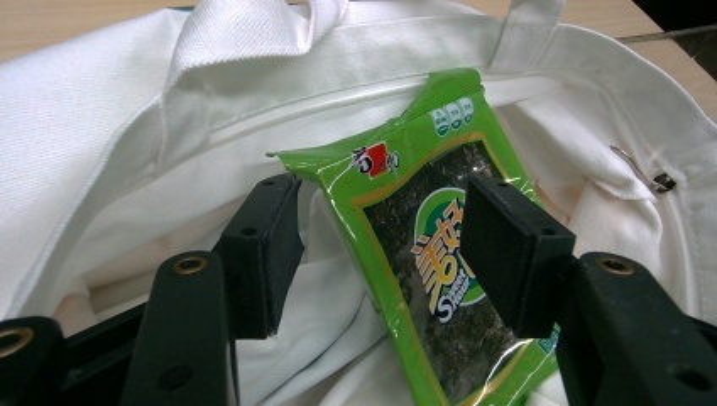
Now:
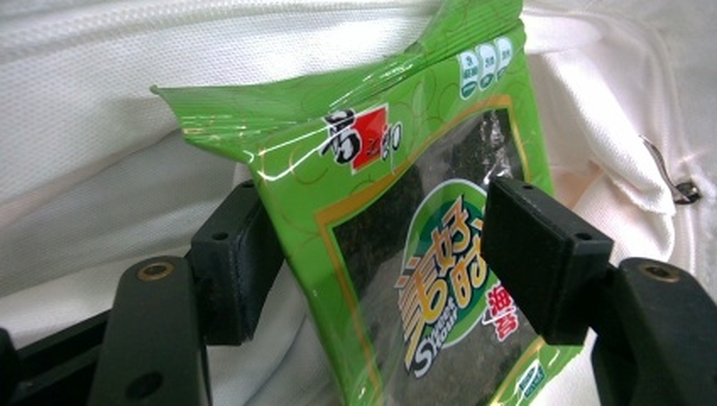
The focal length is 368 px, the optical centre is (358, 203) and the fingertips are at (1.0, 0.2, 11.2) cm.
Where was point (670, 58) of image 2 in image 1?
[611, 87]
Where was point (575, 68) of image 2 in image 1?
[544, 108]
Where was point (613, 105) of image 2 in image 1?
[581, 128]
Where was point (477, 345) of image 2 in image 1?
[493, 310]
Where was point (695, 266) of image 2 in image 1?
[686, 238]
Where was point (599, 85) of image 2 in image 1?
[566, 116]
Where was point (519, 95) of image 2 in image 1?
[490, 131]
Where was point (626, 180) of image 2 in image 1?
[604, 180]
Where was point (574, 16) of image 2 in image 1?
[528, 75]
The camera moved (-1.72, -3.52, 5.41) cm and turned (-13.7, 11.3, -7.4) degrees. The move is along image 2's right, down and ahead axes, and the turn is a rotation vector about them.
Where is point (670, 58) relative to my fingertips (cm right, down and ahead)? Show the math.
Match in image 1: (611, 87)
Lens distortion: small
Without the rotation = (611, 87) rotated by (13.7, -11.3, 7.4) degrees = (551, 31)
Shift in x = 551 - 670 = -119 px
Pixels from centre = 551 - 358 = 193 px
Depth = (focal length * move right - pixels from centre * move ahead) / shift = (368 * (-1.72) - 193 * 5.41) / (-119) = (-632.96 - 1044.13) / (-119) = -1677.09 / (-119) = 14.1 cm
Right of the camera ~ 12.1 cm
Down from the camera ~ -5.6 cm
Offset = (right, down, depth) - fingertips = (12.1, -5.6, 14.1) - (1.0, 0.2, 11.2) = (11.1, -5.8, 2.9) cm
Would the fingertips close on that exact spot? no
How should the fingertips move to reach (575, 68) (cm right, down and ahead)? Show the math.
Match in image 1: (544, 108)
Lens distortion: small
Without the rotation = (544, 108) rotated by (13.7, -11.3, 7.4) degrees = (487, 40)
Shift in x = 487 - 575 = -88 px
Pixels from centre = 487 - 358 = 129 px
Depth = (focal length * move right - pixels from centre * move ahead) / shift = (368 * (-1.72) - 129 * 5.41) / (-88) = (-632.96 - 697.89) / (-88) = -1330.85 / (-88) = 15.1 cm
Right of the camera = (x - centre x) * depth / focal length = (575 - 358) * 15.1 / 368 = 8.9 cm
Down from the camera = (y - centre y) * depth / focal length = (68 - 203) * 15.1 / 368 = -5.5 cm
Offset = (right, down, depth) - fingertips = (8.9, -5.5, 15.1) - (1.0, 0.2, 11.2) = (7.9, -5.7, 3.9) cm
Would the fingertips close on that exact spot? no
